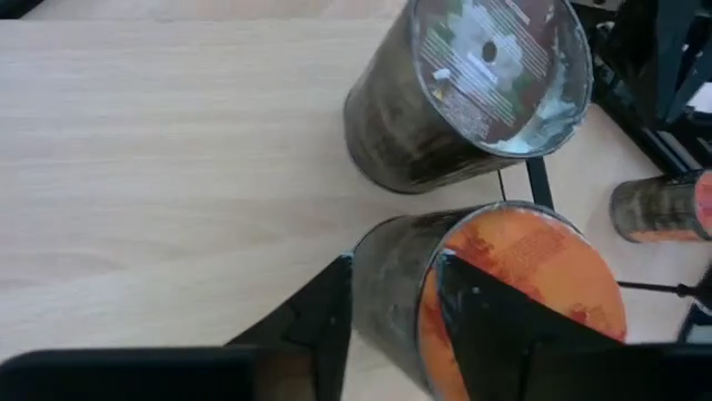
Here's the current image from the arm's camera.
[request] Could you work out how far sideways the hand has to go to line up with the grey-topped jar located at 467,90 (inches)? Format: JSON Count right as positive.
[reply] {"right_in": 1.1}
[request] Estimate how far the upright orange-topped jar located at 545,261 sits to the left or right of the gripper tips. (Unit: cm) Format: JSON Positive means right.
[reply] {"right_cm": 5.2}
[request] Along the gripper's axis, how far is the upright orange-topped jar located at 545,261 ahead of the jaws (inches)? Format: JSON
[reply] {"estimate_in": 0.3}
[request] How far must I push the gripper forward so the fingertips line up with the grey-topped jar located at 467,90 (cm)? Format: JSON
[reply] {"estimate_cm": 3.7}
